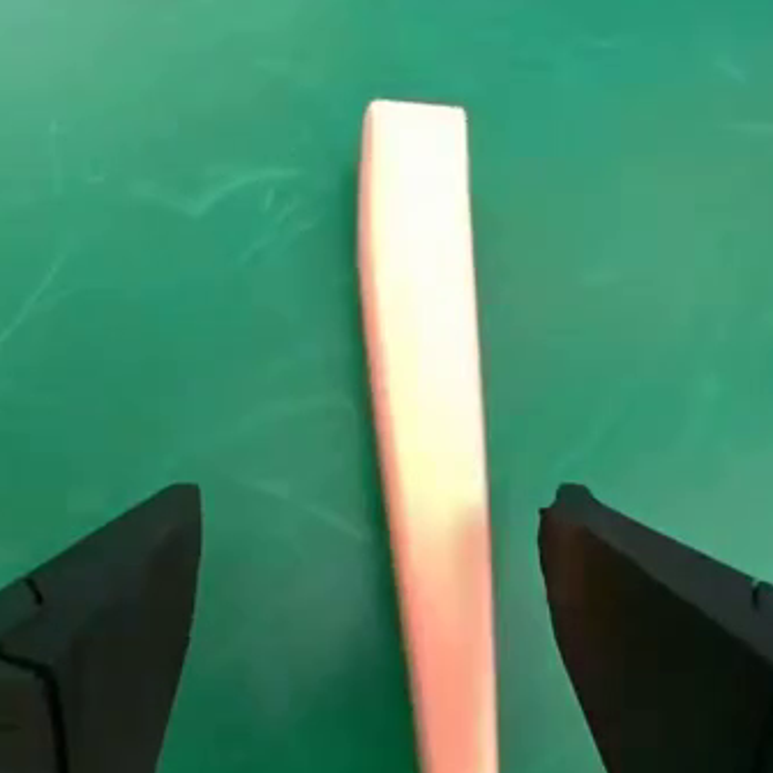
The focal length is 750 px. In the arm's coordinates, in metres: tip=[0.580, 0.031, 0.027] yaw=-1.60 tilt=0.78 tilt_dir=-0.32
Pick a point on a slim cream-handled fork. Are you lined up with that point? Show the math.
Slim cream-handled fork: at (428, 411)
Going straight down, the gripper lands at: (329, 541)
Error right in the picture ≈ 0.010 m
Error up in the picture ≈ 0.018 m
Picture right, in the arm's axes = (cos(yaw), sin(yaw)) = (cos(-1.60), sin(-1.60)) = (-0.029, -1.000)
Picture up, in the arm's axes = (-sin(yaw), cos(yaw)) = (1.000, -0.029)
Move = error right * picture right + error up * picture up = 0.010 * (-0.029, -1.000) + 0.018 * (1.000, -0.029) = (0.018, -0.011) m
Goal = tip + move = (0.580, 0.031) + (0.018, -0.011) = (0.598, 0.020) m
Length of the move = sqrt(0.018^2 + (-0.011)^2) = 0.021 m
Lined up (within 0.02 m)? 0.021 >= 0.02, so no
